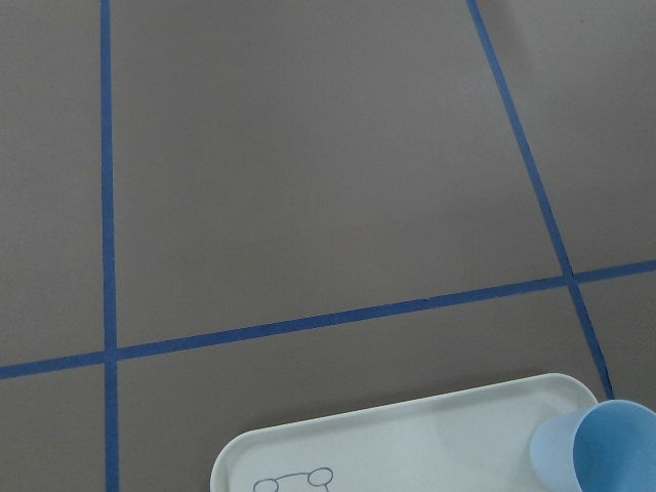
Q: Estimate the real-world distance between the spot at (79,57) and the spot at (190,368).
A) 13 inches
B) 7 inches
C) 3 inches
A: A) 13 inches
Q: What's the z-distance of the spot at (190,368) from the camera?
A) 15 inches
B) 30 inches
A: A) 15 inches
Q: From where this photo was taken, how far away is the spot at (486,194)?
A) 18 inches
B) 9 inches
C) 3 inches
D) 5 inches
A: A) 18 inches
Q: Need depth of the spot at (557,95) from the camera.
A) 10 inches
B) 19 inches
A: B) 19 inches
